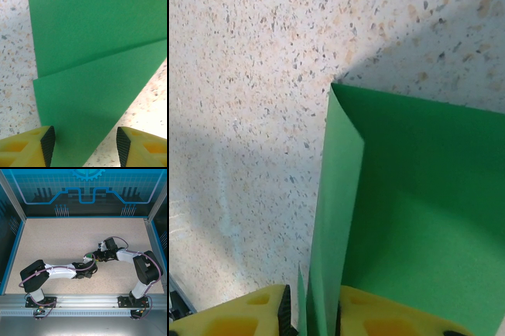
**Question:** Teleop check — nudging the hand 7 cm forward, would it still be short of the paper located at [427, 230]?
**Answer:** No.

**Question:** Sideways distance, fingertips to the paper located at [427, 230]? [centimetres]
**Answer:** 4.6 cm right.

